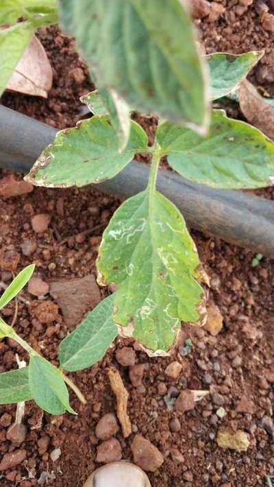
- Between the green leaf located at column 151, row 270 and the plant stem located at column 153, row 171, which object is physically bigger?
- the green leaf
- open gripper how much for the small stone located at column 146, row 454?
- approximately 11 mm
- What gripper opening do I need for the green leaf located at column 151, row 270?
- approximately 35 mm
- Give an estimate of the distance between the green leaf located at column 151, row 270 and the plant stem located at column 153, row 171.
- approximately 34 mm
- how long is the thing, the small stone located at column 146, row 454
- approximately 17 mm
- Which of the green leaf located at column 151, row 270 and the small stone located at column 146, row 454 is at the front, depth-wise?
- the green leaf
